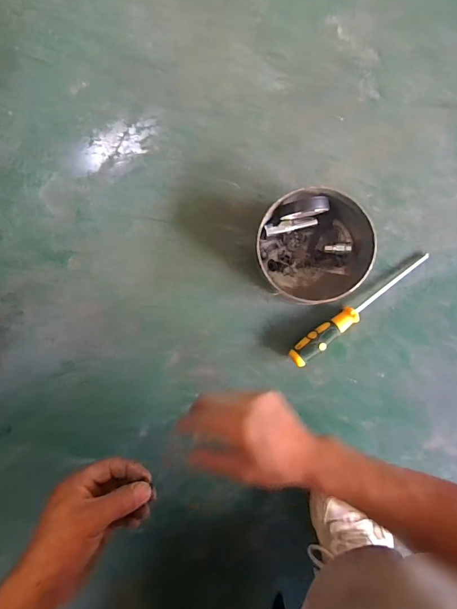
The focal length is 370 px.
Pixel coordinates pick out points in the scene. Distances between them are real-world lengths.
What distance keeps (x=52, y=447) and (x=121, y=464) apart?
227 millimetres

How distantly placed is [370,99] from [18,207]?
22.32 inches

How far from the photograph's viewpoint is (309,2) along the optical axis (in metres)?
0.585

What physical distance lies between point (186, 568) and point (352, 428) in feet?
1.049

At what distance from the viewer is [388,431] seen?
0.548m

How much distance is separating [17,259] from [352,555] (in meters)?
0.555

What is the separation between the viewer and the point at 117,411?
548 millimetres

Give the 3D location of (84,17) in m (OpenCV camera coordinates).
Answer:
(-0.226, -0.451, 0.567)

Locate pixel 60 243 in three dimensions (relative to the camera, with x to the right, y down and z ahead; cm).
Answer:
(-25.7, -9.3, 55.5)

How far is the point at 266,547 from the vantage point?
1.797 ft

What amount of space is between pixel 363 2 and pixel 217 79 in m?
0.261

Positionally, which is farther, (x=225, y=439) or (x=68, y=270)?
(x=68, y=270)

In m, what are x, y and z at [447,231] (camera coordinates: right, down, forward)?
(0.323, -0.109, 0.558)

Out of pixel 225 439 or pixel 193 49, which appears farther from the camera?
pixel 193 49

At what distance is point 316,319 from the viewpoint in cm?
55.1

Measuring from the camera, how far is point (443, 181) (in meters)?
0.551

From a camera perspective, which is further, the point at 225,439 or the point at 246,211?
the point at 246,211

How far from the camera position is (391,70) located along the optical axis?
23.44 inches

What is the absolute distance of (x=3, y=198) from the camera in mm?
553

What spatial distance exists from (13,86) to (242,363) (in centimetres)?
55.9

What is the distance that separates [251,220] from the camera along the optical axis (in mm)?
561
